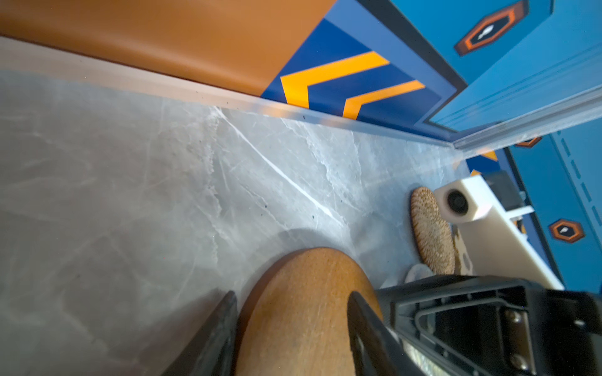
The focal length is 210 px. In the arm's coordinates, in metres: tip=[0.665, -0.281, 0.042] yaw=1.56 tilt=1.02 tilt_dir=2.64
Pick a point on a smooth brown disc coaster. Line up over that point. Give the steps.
Smooth brown disc coaster: at (305, 310)
Going straight down, the gripper lands at: (277, 303)
Error right in the image: about 0.017 m
Error up in the image: about -0.004 m
Image right, in the arm's axes = (cos(yaw), sin(yaw)) = (cos(1.56), sin(1.56)) = (0.011, 1.000)
Image up, in the arm's axes = (-sin(yaw), cos(yaw)) = (-1.000, 0.011)
Move = error right * image right + error up * image up = 0.017 * (0.011, 1.000) + (-0.004) * (-1.000, 0.011) = (0.004, 0.017) m
Goal = tip + move = (0.665, -0.281) + (0.004, 0.017) = (0.669, -0.264) m
Distance to move = sqrt(0.004^2 + 0.017^2) = 0.017 m
Lined up before moving (within 0.02 m)? 0.017 < 0.02, so yes
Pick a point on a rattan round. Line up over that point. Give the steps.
Rattan round: at (429, 232)
Going straight down, the gripper lands at: (277, 303)
Error right in the image: about 0.214 m
Error up in the image: about 0.055 m
Image right, in the arm's axes = (cos(yaw), sin(yaw)) = (cos(1.56), sin(1.56)) = (0.011, 1.000)
Image up, in the arm's axes = (-sin(yaw), cos(yaw)) = (-1.000, 0.011)
Move = error right * image right + error up * image up = 0.214 * (0.011, 1.000) + 0.055 * (-1.000, 0.011) = (-0.053, 0.215) m
Goal = tip + move = (0.665, -0.281) + (-0.053, 0.215) = (0.612, -0.066) m
Distance to move = sqrt((-0.053)^2 + 0.215^2) = 0.221 m
Lined up before moving (within 0.02 m)? 0.221 >= 0.02, so no
